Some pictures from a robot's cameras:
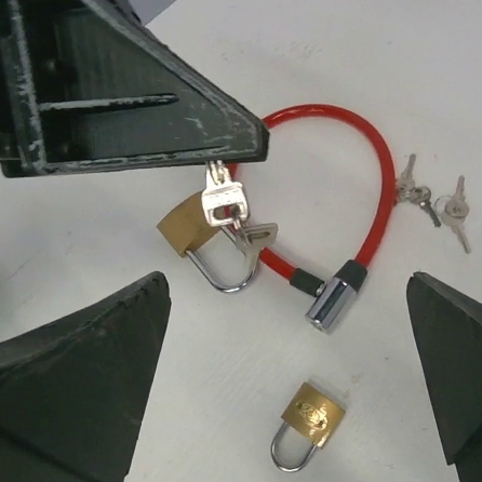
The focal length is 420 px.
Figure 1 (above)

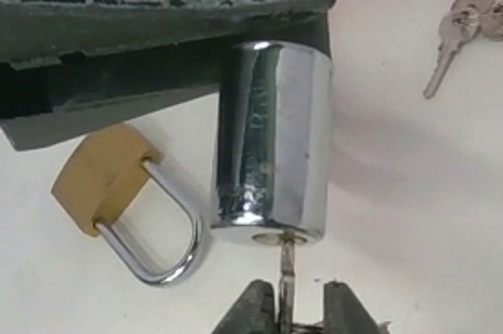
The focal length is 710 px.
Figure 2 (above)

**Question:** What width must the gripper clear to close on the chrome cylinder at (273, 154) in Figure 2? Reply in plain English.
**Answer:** I'd estimate 23 mm.

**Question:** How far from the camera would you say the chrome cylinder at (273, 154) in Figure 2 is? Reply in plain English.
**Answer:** 146 mm or so.

